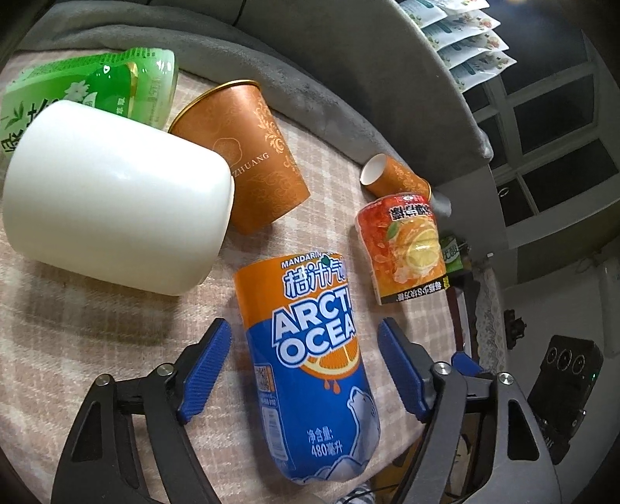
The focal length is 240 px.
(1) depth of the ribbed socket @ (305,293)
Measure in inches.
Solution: There isn't a ribbed socket in this view.
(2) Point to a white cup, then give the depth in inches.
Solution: (112,198), 2.2 in
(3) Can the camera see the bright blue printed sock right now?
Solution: No
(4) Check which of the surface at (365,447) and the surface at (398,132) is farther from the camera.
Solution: The surface at (398,132)
